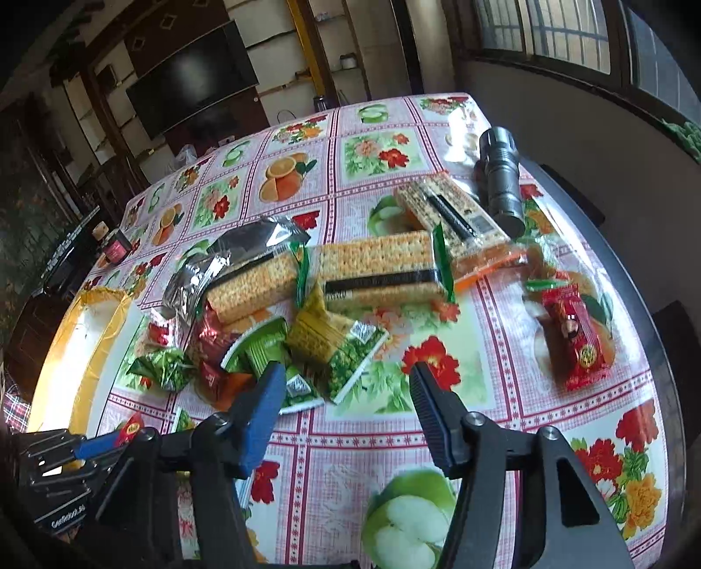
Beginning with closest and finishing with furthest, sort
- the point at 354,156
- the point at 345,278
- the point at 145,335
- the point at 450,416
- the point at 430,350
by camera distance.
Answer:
the point at 450,416 → the point at 430,350 → the point at 345,278 → the point at 145,335 → the point at 354,156

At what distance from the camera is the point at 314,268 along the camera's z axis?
19.4 centimetres

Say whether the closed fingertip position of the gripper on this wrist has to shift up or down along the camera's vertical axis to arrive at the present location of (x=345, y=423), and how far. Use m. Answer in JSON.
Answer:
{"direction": "down", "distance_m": 0.036}

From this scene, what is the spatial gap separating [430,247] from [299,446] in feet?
0.494

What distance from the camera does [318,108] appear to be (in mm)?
1669

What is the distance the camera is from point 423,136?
0.295 metres

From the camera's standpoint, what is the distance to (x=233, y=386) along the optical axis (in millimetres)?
168

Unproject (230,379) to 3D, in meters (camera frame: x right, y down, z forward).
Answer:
(-0.081, 0.057, 0.167)

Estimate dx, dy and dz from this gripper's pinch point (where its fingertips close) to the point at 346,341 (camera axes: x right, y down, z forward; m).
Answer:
(-0.002, -0.011, 0.023)

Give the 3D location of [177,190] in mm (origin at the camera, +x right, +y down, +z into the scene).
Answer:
(-338, -211, 429)

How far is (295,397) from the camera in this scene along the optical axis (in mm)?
154

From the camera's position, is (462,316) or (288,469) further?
(462,316)

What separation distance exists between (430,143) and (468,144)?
5.1 cm

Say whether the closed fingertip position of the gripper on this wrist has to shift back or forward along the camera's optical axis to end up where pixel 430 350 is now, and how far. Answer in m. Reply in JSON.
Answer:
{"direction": "forward", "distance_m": 0.028}

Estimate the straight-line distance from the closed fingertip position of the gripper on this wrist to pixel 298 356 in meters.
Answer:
0.045

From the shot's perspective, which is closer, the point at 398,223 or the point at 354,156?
the point at 398,223

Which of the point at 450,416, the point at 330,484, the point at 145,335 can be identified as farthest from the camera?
the point at 145,335

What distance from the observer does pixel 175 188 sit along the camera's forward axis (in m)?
0.437

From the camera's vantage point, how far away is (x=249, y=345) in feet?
0.508

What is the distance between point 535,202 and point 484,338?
163 millimetres

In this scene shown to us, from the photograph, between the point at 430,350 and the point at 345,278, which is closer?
the point at 430,350

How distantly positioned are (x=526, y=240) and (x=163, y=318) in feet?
1.041

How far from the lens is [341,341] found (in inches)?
5.97

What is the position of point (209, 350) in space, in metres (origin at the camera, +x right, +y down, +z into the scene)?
(-0.092, 0.036, 0.161)

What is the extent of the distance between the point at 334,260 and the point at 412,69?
1907mm

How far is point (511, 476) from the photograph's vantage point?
0.097m

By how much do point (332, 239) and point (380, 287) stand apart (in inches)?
3.79
